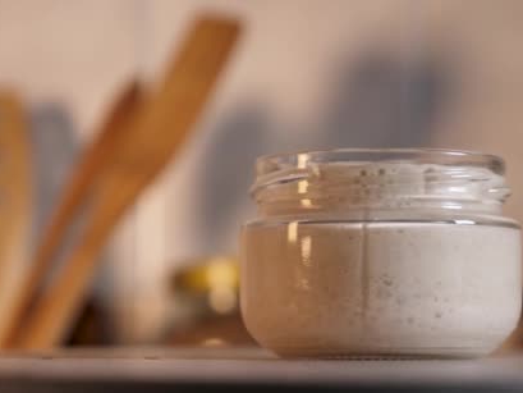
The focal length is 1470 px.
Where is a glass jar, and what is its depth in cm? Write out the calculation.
Location: (381, 254)
Edges: (241, 254), (519, 256)
Span in the image = √((519 − 241)² + (256 − 254)²) = 278 px
True span ≈ 7.8 cm
Depth = focal length × true span ÷ span in the image = 1470 × 7.8 ÷ 278 = 41.2 cm
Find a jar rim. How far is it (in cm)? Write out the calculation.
Location: (379, 158)
Edges: (256, 160), (499, 158)
Span in the image = √((499 − 256)² + (160 − 158)²) = 243 px
True span ≈ 7.1 cm
Depth = focal length × true span ÷ span in the image = 1470 × 7.1 ÷ 243 = 43.0 cm
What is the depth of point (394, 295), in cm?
40.4
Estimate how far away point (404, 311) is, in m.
0.405
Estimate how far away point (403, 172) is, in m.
0.417
